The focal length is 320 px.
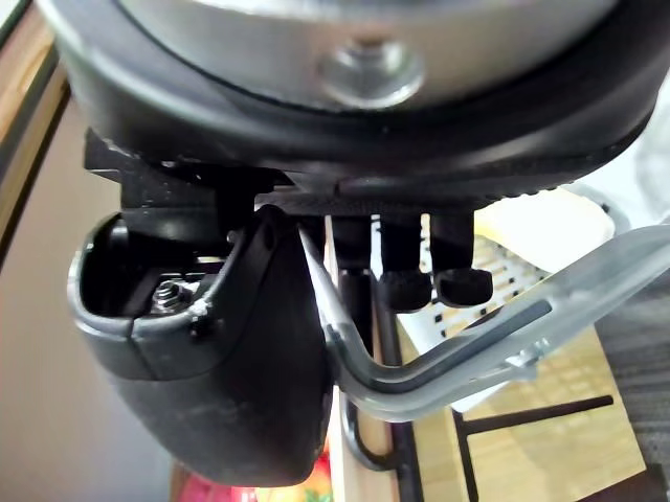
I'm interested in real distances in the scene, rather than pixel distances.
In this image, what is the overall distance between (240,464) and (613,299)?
111 millimetres

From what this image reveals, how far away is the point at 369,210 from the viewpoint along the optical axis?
87 millimetres

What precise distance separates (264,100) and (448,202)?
4.9cm

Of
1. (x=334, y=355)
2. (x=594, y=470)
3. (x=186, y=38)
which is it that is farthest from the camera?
(x=594, y=470)

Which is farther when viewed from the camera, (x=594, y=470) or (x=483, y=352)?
(x=594, y=470)

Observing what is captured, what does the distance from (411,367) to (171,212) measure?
3.19 inches

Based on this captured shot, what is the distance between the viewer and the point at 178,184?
2.37 inches

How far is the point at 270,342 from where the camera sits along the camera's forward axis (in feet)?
0.20

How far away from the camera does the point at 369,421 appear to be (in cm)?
30.3

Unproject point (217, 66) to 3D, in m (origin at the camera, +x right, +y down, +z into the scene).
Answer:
(-0.017, -0.026, 0.043)

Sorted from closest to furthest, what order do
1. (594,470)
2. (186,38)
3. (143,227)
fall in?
1. (186,38)
2. (143,227)
3. (594,470)

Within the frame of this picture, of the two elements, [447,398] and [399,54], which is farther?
[447,398]

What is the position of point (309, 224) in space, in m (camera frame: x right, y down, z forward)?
(-0.011, -0.011, 0.109)

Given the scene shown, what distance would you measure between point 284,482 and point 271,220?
63mm

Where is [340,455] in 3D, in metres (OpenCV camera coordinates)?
(-0.001, 0.178, 0.280)

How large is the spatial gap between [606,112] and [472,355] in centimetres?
7.2

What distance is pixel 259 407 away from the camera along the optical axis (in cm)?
6.1

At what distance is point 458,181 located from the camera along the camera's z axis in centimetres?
6.3

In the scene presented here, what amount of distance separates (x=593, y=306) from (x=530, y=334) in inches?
0.78

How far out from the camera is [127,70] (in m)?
0.04

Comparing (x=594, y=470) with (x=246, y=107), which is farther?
(x=594, y=470)

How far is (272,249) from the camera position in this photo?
6.4 centimetres

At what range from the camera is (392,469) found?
302 millimetres
